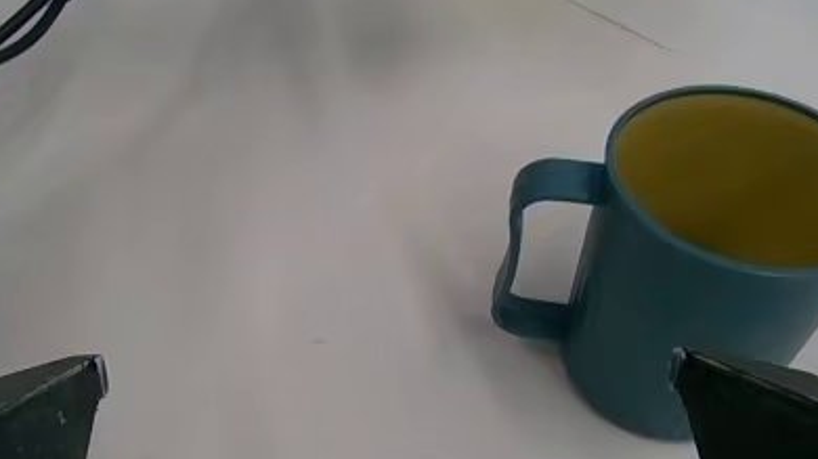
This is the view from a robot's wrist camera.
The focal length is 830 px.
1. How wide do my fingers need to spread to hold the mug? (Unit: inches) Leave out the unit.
4.4
